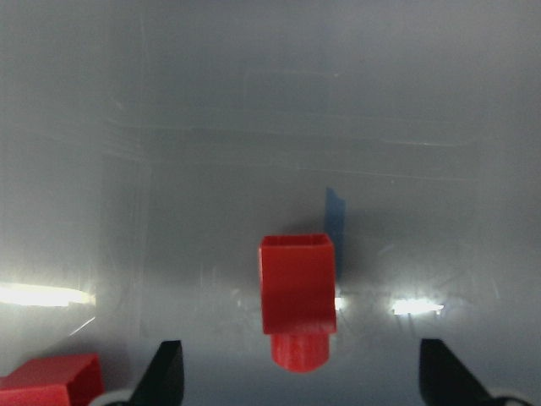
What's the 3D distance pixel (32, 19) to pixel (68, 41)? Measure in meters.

My estimate is 0.021 m.

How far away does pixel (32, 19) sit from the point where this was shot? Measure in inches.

Around 7.6 in.

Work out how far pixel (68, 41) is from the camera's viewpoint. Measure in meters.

It's about 0.193 m away.

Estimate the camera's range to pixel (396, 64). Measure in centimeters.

Estimated at 18.9 cm.

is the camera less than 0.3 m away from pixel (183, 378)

yes

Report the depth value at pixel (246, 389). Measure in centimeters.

20.1 cm from the camera.

